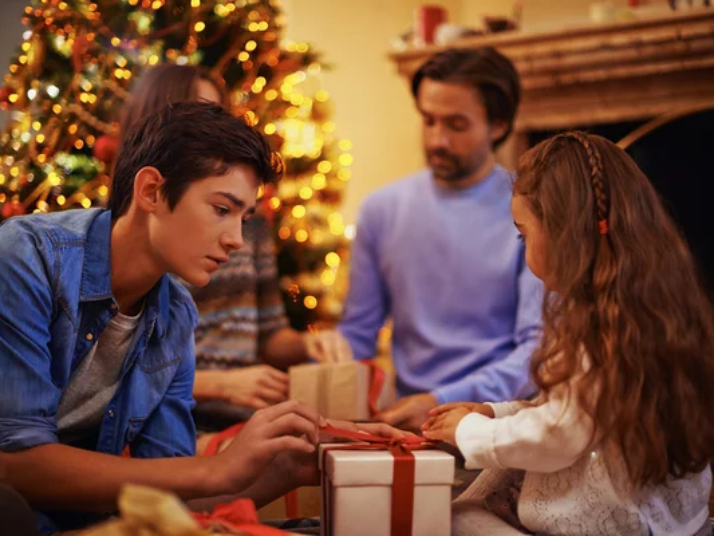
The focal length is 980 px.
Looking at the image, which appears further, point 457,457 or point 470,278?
point 470,278

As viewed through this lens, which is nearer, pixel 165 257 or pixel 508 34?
pixel 165 257

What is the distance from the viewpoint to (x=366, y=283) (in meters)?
3.01

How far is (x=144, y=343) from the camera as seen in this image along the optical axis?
5.70 feet

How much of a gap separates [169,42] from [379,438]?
7.29 feet

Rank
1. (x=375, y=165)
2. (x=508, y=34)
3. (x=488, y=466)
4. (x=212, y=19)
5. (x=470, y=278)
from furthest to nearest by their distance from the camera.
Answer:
1. (x=375, y=165)
2. (x=508, y=34)
3. (x=212, y=19)
4. (x=470, y=278)
5. (x=488, y=466)

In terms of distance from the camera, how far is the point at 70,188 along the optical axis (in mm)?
3066

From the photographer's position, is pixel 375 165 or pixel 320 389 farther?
pixel 375 165

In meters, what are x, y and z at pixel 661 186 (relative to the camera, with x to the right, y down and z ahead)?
(1.31, -0.35, 4.20)

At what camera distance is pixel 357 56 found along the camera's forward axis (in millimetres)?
5102

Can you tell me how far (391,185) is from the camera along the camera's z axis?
3.07 m

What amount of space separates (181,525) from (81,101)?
2.17 meters

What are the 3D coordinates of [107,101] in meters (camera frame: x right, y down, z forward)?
(-0.81, -0.54, 3.18)

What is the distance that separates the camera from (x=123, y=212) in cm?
173

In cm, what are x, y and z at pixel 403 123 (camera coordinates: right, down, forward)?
(24, -74, 505)

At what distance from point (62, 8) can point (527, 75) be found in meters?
1.96

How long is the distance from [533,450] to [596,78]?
273cm

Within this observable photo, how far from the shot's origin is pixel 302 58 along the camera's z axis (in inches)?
143

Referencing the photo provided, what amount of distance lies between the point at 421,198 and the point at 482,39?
1304 millimetres

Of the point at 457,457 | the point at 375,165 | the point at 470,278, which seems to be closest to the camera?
the point at 457,457

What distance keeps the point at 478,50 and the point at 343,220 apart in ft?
7.18

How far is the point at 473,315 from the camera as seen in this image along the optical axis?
2810 millimetres

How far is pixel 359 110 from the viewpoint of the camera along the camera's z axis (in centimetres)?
511
